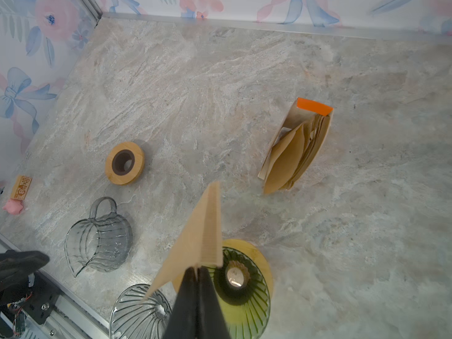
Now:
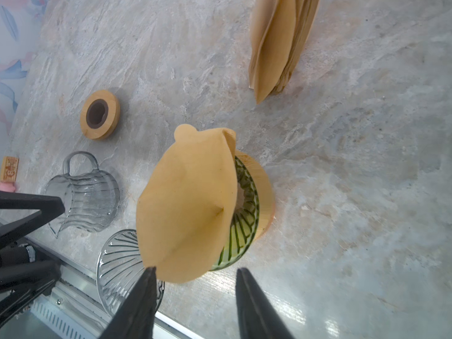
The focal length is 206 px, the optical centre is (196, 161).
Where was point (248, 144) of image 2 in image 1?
[251, 224]
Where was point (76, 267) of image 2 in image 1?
[75, 300]
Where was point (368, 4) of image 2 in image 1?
[352, 140]
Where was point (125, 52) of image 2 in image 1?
[156, 112]
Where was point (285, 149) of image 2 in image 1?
[280, 236]
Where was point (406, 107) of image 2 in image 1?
[370, 227]
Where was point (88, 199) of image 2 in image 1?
[108, 244]
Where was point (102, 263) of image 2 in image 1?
[116, 310]
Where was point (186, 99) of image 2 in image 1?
[204, 170]
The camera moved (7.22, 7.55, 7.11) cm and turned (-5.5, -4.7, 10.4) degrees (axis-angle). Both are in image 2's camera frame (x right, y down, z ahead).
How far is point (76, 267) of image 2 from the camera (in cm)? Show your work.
Same point in image 1: (75, 300)
Lens distortion: small, but non-square pixels can throw off triangulation
Depth ~ 41.6 cm
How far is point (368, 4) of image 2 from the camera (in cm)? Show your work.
Same point in image 1: (352, 140)
Lens distortion: small, but non-square pixels can throw off triangulation
Depth ~ 28.6 cm
